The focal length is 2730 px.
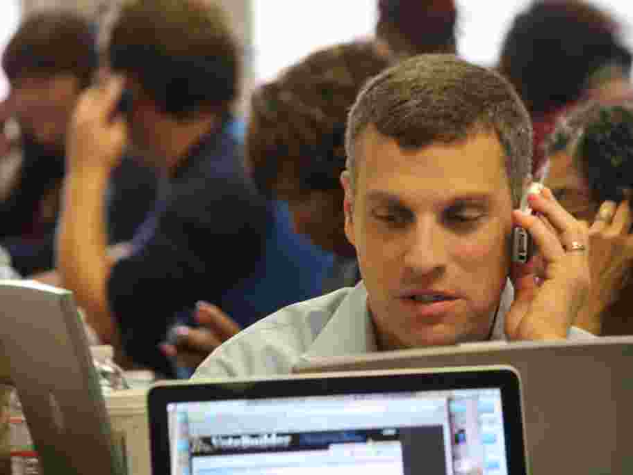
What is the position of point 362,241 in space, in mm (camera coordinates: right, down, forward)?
(58, 5, 3436)

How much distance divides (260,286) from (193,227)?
0.25m

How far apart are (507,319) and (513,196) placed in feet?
0.55

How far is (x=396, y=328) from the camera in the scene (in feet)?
11.3

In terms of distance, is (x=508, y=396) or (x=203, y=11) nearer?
(x=508, y=396)

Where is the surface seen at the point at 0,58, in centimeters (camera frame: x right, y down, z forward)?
(-102, -58, 883)

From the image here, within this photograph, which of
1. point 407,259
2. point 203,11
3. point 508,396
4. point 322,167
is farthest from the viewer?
point 203,11

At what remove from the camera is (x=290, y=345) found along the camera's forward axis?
11.4 feet

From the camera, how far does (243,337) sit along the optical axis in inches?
138

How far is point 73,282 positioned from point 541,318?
11.8ft

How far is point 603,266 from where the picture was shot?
447 centimetres

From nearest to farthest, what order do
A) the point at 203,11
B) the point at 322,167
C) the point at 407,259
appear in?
1. the point at 407,259
2. the point at 322,167
3. the point at 203,11

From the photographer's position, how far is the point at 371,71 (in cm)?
535

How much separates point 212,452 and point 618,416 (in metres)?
0.41

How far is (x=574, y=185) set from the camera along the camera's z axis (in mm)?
4596

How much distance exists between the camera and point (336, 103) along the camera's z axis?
5.27m

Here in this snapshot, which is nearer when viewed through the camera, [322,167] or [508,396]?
[508,396]

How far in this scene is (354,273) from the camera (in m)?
5.22

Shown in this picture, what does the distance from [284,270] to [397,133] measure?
2.79 m

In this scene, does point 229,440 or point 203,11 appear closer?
point 229,440

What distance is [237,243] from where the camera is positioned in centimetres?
618

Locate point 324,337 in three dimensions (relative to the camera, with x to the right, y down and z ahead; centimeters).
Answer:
(1, 13, 347)

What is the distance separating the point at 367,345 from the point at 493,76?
380 mm
